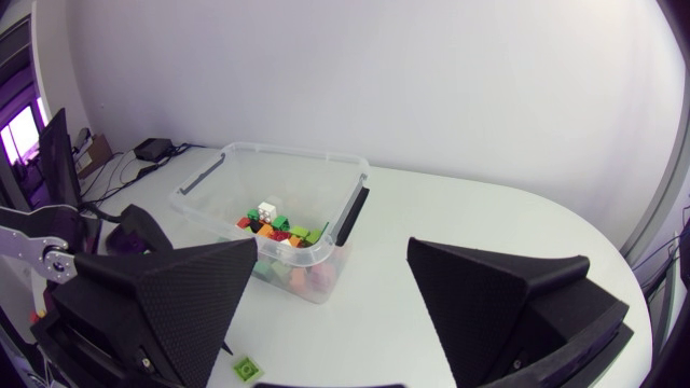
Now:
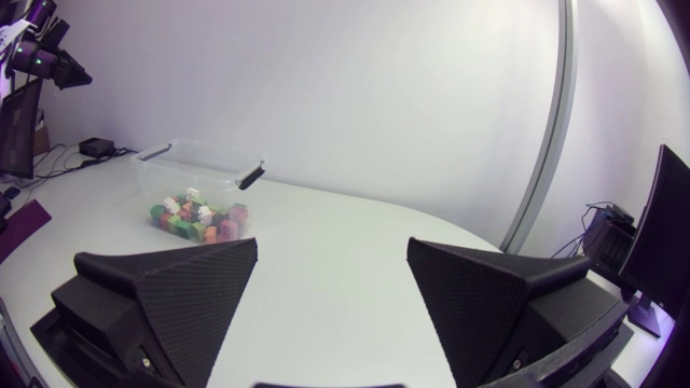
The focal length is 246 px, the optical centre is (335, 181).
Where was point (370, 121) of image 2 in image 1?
[493, 84]
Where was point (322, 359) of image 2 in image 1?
out of view
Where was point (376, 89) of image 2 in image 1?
[497, 40]
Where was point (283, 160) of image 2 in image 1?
[381, 139]
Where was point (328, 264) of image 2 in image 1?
hidden
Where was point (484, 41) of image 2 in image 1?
out of view
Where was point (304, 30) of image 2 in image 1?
out of view
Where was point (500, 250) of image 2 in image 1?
[620, 253]
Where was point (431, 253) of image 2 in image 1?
on the gripper
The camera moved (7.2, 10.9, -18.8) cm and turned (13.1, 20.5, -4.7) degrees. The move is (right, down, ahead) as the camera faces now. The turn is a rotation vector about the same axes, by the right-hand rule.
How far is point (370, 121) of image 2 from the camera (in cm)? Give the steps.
Same point in image 1: (493, 84)
Lens distortion: too large to triangulate
Estimated depth ≈ 74.4 cm
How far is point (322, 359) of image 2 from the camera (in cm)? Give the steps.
Same point in image 1: out of view, so can't triangulate
Estimated depth ≈ 28.9 cm
